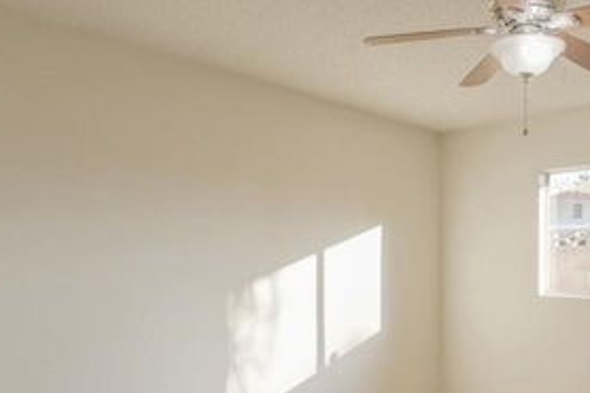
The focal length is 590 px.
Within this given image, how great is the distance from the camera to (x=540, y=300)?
382cm

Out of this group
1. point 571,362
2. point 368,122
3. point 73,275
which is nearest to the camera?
point 73,275

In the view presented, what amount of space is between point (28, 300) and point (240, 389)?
1.18 meters

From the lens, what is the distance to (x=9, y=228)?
9.43 ft

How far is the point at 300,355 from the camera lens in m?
3.72

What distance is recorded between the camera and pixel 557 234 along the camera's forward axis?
3.89 metres

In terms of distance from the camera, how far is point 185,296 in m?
3.30

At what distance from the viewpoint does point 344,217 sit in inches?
159

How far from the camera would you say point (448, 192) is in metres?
4.60

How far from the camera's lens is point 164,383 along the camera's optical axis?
3.19 m

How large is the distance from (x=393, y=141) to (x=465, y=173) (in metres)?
0.64

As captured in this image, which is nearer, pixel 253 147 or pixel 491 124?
pixel 253 147

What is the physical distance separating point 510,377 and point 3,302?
3088mm

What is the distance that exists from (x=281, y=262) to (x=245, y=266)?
0.25 meters

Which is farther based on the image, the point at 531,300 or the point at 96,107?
the point at 531,300

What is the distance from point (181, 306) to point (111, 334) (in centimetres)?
36

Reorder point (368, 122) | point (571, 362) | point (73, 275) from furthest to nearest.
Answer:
point (368, 122)
point (571, 362)
point (73, 275)

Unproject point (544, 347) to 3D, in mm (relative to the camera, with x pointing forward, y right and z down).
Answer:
(3765, 1735, 1052)

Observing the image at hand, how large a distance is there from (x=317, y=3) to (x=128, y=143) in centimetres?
123

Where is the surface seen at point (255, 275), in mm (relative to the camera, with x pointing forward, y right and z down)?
(3572, -200, 471)

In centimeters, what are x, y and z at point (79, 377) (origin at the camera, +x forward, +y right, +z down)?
(297, -95, 85)

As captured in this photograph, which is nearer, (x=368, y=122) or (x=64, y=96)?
(x=64, y=96)

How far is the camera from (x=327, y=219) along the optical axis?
155 inches
